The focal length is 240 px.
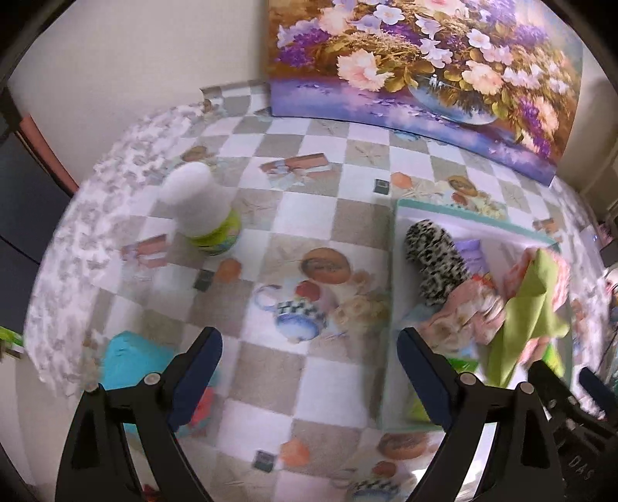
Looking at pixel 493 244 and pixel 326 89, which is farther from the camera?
pixel 326 89

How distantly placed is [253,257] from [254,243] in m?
0.02

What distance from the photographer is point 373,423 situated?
180 millimetres

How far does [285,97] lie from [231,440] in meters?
0.49

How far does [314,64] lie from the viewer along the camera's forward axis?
27.7 cm

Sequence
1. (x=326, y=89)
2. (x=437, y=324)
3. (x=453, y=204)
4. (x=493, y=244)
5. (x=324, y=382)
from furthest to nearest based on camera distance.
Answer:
(x=326, y=89) > (x=453, y=204) > (x=493, y=244) > (x=324, y=382) > (x=437, y=324)

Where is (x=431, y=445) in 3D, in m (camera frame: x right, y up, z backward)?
(0.123, -0.181, -0.161)

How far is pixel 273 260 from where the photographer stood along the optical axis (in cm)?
25.2

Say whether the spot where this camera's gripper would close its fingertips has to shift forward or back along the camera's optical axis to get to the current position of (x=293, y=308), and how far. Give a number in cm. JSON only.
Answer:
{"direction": "forward", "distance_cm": 9.9}

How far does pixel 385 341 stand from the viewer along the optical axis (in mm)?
211

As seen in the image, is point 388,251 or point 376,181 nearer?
point 388,251

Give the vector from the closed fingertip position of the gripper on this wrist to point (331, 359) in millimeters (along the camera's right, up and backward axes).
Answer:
(22, -53, -78)

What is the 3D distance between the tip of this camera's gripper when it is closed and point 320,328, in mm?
94

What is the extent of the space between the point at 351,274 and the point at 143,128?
24.20 inches

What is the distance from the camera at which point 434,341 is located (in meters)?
0.17

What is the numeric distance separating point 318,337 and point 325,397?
59 mm

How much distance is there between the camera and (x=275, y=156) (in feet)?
1.04

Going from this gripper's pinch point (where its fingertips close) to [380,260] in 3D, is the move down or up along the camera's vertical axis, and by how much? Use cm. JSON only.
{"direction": "up", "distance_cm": 4.0}

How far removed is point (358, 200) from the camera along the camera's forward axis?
27.7 centimetres

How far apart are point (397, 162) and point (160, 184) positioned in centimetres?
37.2

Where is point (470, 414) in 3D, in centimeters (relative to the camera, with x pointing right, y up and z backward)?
(5.0, -4.6, -5.0)

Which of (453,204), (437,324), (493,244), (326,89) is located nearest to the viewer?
(437,324)

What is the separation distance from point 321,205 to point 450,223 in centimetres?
16.3

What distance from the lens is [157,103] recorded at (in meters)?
0.44

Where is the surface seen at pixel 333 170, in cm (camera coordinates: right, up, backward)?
(3.4, 12.6, -29.9)

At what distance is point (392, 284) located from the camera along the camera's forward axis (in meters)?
0.21
